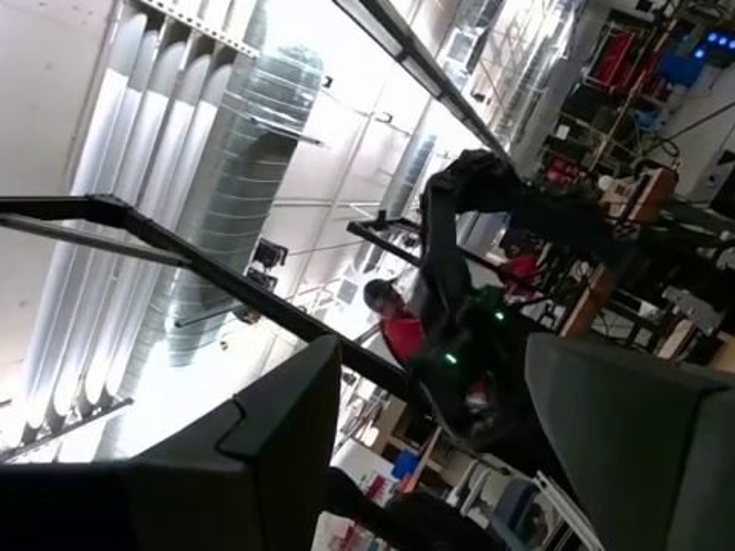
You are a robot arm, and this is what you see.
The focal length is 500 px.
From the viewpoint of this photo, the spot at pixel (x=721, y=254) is 0.65 metres away.
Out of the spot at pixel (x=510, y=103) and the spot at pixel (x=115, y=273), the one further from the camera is the spot at pixel (x=510, y=103).
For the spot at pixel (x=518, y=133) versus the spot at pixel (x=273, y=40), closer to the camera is the spot at pixel (x=273, y=40).
